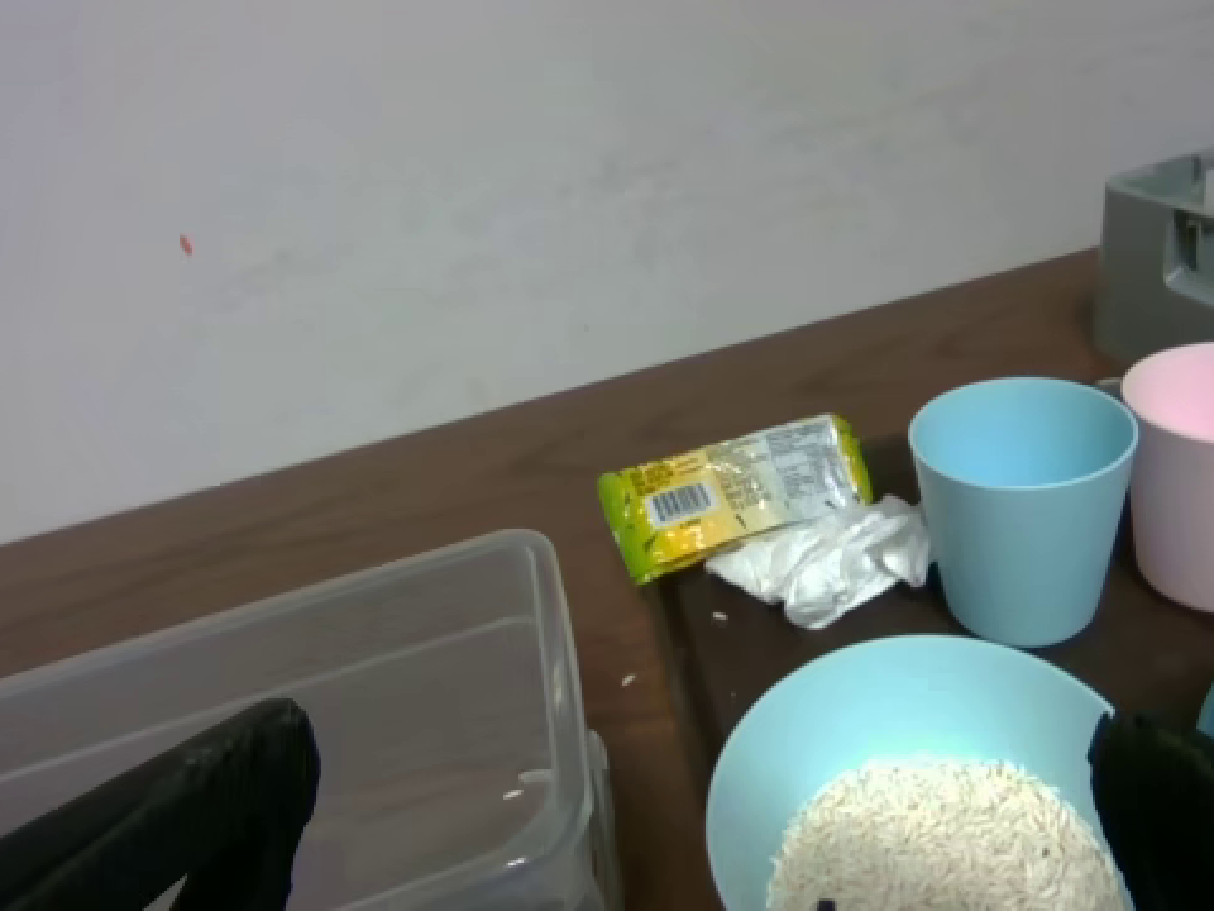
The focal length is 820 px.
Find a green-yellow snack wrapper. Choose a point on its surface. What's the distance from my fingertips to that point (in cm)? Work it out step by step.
Where the fingertips would meet: at (704, 748), depth ≈ 9.5 cm
Green-yellow snack wrapper: at (691, 502), depth ≈ 37.9 cm
Ahead = object depth - fingertip depth = 37.9 - 9.5 = 28.4 cm
Right of the fingertips ≈ -0.9 cm
Down from the fingertips ≈ -1.3 cm
Straight-line distance = sqrt(ahead^2 + right^2 + down^2) = sqrt(28.4^2 + (-0.9)^2 + (-1.3)^2) = 28.4 cm
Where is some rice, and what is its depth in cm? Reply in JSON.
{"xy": [939, 833], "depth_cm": 24.1}
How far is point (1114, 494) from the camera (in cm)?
27.2
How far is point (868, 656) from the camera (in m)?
0.27
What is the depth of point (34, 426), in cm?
54.4
